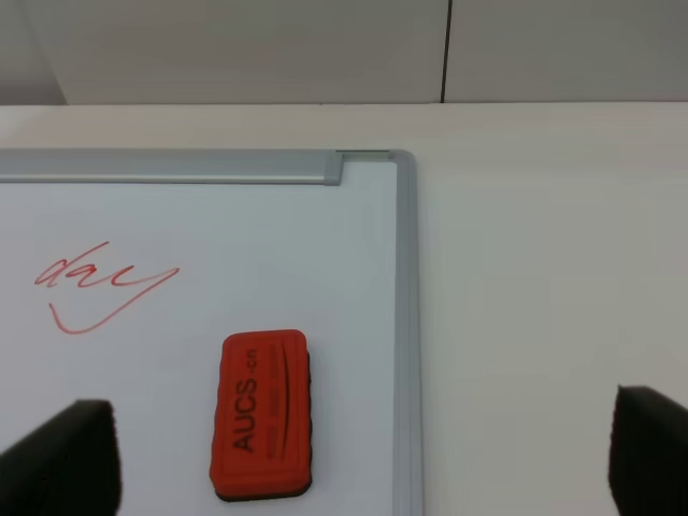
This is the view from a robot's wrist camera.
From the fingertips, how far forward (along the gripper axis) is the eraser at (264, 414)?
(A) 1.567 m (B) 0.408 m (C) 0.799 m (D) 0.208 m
D
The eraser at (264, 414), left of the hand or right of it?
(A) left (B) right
A
